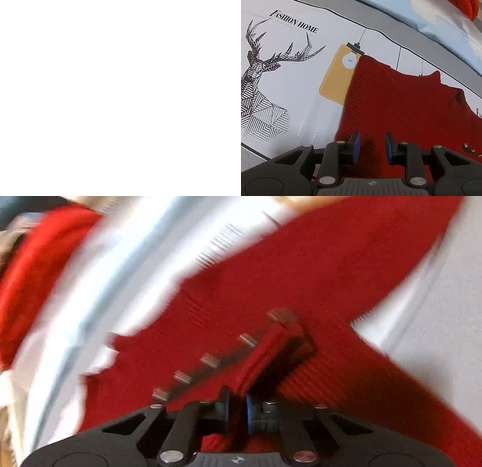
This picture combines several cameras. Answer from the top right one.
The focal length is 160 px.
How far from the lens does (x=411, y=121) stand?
0.857 ft

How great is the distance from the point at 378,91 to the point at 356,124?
2.62 inches

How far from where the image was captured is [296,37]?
0.870ft

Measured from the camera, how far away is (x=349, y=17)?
1.074 feet

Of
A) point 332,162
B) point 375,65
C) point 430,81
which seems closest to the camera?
point 332,162

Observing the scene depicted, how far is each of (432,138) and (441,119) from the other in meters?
0.053

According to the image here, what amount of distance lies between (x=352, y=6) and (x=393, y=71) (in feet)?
0.710

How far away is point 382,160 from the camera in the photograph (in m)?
0.219

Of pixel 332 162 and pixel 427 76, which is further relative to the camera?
pixel 427 76

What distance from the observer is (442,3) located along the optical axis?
0.437m

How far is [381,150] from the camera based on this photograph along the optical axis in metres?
0.225

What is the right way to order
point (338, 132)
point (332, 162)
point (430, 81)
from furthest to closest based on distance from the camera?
point (430, 81) → point (338, 132) → point (332, 162)

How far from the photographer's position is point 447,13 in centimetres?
46.1

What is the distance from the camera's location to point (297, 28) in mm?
273

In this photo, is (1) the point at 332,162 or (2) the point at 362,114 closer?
(1) the point at 332,162

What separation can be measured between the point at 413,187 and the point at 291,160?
6.8cm

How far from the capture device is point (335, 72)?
0.267 meters

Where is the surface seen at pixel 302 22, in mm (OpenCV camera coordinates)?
(-126, -156, 282)

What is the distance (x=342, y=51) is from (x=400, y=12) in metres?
0.228

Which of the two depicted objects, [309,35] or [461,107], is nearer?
[309,35]

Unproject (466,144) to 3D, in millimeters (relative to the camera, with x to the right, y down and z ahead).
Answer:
(249, 112, 295)

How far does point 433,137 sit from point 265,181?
0.283 meters

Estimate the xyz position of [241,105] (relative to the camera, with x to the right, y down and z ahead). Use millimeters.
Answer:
(-194, 12, 193)
